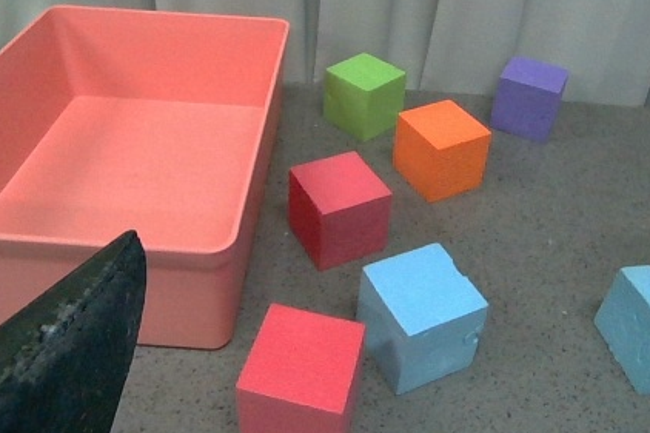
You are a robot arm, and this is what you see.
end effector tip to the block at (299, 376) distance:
25.2 cm
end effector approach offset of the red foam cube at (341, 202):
28.8 cm
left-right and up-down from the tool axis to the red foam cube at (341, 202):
0.7 cm left, 19.5 cm down
